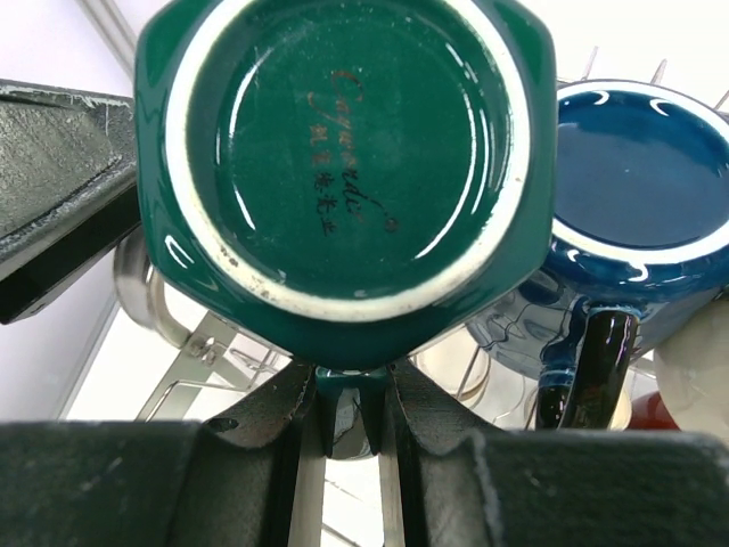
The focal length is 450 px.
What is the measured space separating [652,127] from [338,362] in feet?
0.404

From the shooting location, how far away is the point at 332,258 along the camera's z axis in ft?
0.275

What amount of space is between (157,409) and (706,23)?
0.626 meters

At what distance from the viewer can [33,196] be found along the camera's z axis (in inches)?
3.61

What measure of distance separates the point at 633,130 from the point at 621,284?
53mm

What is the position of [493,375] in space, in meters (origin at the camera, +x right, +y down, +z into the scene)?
(0.142, 0.107, 0.488)

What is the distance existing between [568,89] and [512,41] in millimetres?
76

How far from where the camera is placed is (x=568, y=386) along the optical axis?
146 mm

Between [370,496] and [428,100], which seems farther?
[370,496]

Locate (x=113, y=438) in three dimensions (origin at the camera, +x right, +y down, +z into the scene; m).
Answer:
(-0.019, 0.012, 0.033)

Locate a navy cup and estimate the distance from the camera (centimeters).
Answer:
(638,172), 13.0 centimeters

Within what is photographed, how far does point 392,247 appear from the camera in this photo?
8.4 cm

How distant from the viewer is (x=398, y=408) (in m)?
0.083

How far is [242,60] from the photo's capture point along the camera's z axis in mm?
81

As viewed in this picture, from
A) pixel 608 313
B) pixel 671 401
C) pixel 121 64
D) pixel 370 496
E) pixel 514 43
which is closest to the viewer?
pixel 514 43

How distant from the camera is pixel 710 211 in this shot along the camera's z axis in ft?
0.396

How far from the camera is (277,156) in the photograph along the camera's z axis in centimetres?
8.4

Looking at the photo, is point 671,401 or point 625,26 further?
point 625,26
